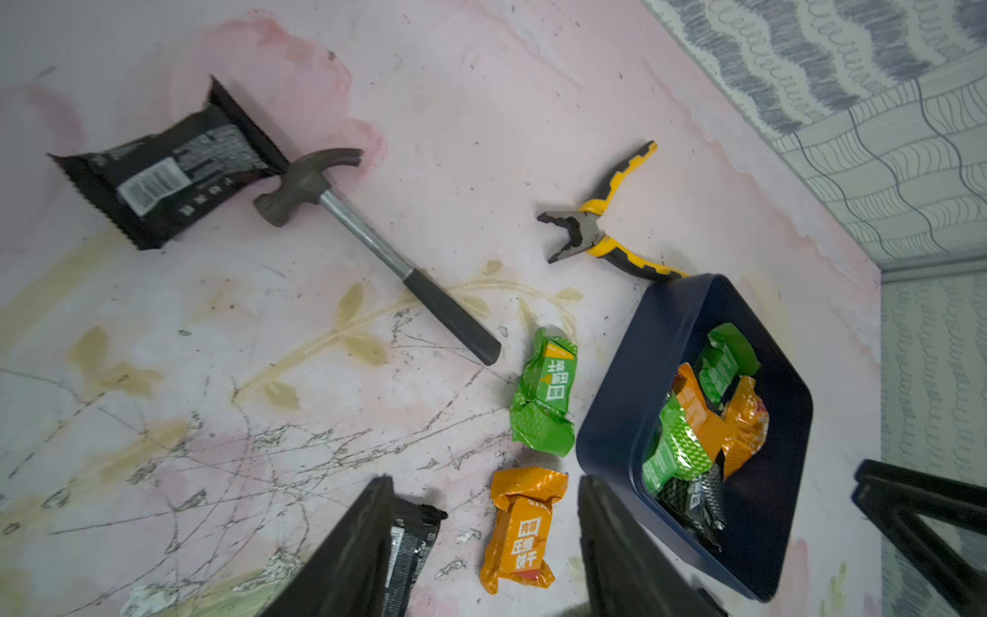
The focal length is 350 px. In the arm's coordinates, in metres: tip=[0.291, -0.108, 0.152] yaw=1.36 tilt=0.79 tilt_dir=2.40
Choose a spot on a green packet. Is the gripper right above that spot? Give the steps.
Green packet: pixel (540, 407)
Going straight down, the gripper lands at: (387, 428)
Gap right in the image ≈ 0.101 m
Gap up in the image ≈ 0.008 m
Image right, in the arm's axes = (cos(yaw), sin(yaw)) = (cos(1.36), sin(1.36)) = (0.209, 0.978)
Image up, in the arm's axes = (-sin(yaw), cos(yaw)) = (-0.978, 0.209)
Move = gap right · image right + gap up · image up = 0.101 · (0.209, 0.978) + 0.008 · (-0.978, 0.209) = (0.013, 0.100) m
Target = tip + move = (0.291, -0.108) + (0.013, 0.100) = (0.304, -0.008) m
Distance to move = √(0.013² + 0.100²) = 0.101 m
Lined up (within 0.02 m)? 0.101 ≥ 0.02, so no
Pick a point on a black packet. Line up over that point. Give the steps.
Black packet: pixel (156, 183)
Going straight down, the gripper lands at: (387, 428)
Gap right in the image ≈ -0.116 m
Gap up in the image ≈ 0.111 m
Image right, in the arm's axes = (cos(yaw), sin(yaw)) = (cos(1.36), sin(1.36)) = (0.209, 0.978)
Image up, in the arm's axes = (-sin(yaw), cos(yaw)) = (-0.978, 0.209)
Move = gap right · image right + gap up · image up = -0.116 · (0.209, 0.978) + 0.111 · (-0.978, 0.209) = (-0.133, -0.090) m
Target = tip + move = (0.291, -0.108) + (-0.133, -0.090) = (0.158, -0.198) m
Distance to move = √((-0.133)² + (-0.090)²) = 0.161 m
Lined up before the move (within 0.02 m)? 0.161 ≥ 0.02, so no
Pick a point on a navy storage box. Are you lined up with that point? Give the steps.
Navy storage box: pixel (683, 307)
Going straight down, the gripper lands at: (387, 428)
Gap right in the image ≈ 0.219 m
Gap up in the image ≈ 0.080 m
Image right, in the arm's axes = (cos(yaw), sin(yaw)) = (cos(1.36), sin(1.36)) = (0.209, 0.978)
Image up, in the arm's axes = (-sin(yaw), cos(yaw)) = (-0.978, 0.209)
Move = gap right · image right + gap up · image up = 0.219 · (0.209, 0.978) + 0.080 · (-0.978, 0.209) = (-0.032, 0.231) m
Target = tip + move = (0.291, -0.108) + (-0.032, 0.231) = (0.259, 0.123) m
Distance to move = √((-0.032)² + 0.231²) = 0.233 m
Lined up (within 0.02 m)? 0.233 ≥ 0.02, so no
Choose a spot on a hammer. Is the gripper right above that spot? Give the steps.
Hammer: pixel (303, 187)
Going straight down, the gripper lands at: (387, 428)
Gap right in the image ≈ -0.057 m
Gap up in the image ≈ 0.126 m
Image right, in the arm's axes = (cos(yaw), sin(yaw)) = (cos(1.36), sin(1.36)) = (0.209, 0.978)
Image up, in the arm's axes = (-sin(yaw), cos(yaw)) = (-0.978, 0.209)
Move = gap right · image right + gap up · image up = -0.057 · (0.209, 0.978) + 0.126 · (-0.978, 0.209) = (-0.135, -0.029) m
Target = tip + move = (0.291, -0.108) + (-0.135, -0.029) = (0.156, -0.137) m
Distance to move = √((-0.135)² + (-0.029)²) = 0.138 m
Lined up (within 0.02 m)? 0.138 ≥ 0.02, so no
